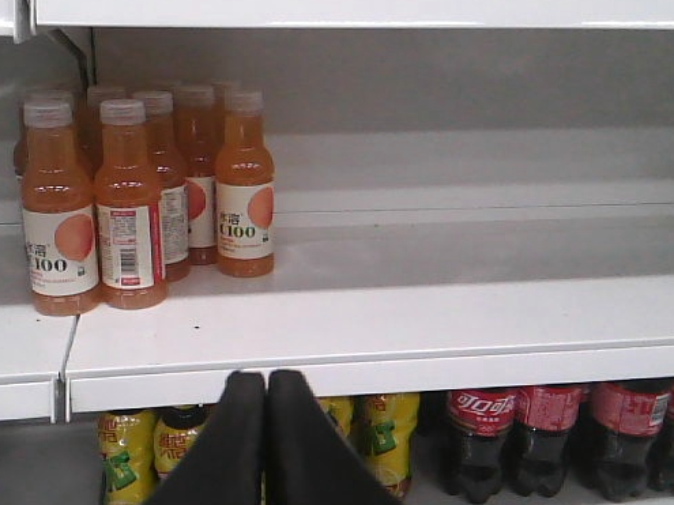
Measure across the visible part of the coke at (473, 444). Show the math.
Actual size ≈ 6.5 cm
Edge pixels: (446, 443), (503, 446)
Apparent size = sqrt((503 - 446)^2 + (446 - 443)^2) = 57 px
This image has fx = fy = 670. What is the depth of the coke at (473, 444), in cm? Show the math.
Depth = focal length * actual size / apparent size = 670 * 6.5 / 57 = 76.4 cm
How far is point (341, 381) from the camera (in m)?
0.581
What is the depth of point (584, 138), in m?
0.909
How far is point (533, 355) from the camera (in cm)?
60.1
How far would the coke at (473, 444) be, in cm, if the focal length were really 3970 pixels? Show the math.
Depth = focal length * actual size / apparent size = 3970 * 6.5 / 57 = 452.7 cm
